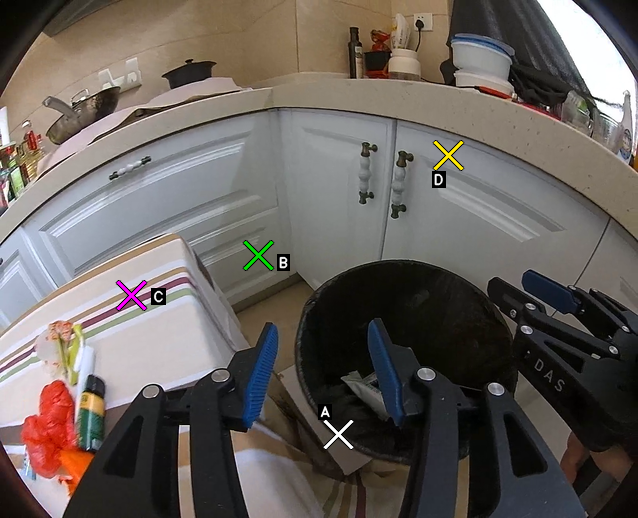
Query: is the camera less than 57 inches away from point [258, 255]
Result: Yes.
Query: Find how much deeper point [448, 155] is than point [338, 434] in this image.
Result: About 4 inches.
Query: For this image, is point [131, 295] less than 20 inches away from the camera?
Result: Yes.
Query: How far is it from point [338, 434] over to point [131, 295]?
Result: About 10 inches.
